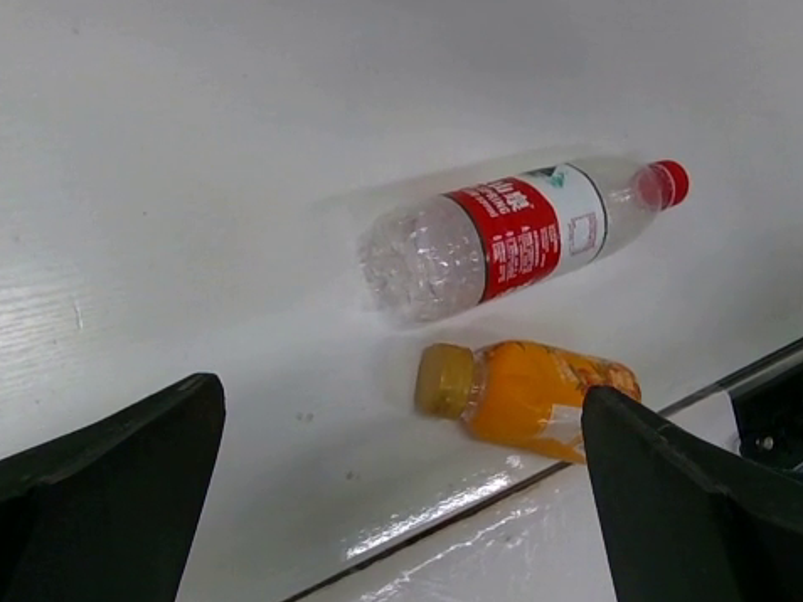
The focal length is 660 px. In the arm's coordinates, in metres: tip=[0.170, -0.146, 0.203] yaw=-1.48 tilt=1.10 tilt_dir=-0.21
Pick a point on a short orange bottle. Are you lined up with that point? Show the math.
Short orange bottle: pixel (526, 397)
Going straight down, the gripper lands at: (212, 400)
Gap right in the picture ≈ 0.148 m
Gap up in the picture ≈ 0.003 m
Picture right, in the arm's axes = (cos(yaw), sin(yaw)) = (cos(-1.48), sin(-1.48)) = (0.091, -0.996)
Picture up, in the arm's axes = (-sin(yaw), cos(yaw)) = (0.996, 0.091)
Move = gap right × picture right + gap up × picture up = 0.148 × (0.091, -0.996) + 0.003 × (0.996, 0.091) = (0.016, -0.147) m
New position = tip + move = (0.170, -0.146) + (0.016, -0.147) = (0.186, -0.293) m
Distance to move = √(0.016² + (-0.147)²) = 0.148 m
Lined up (within 0.02 m)? 0.148 ≥ 0.02, so no
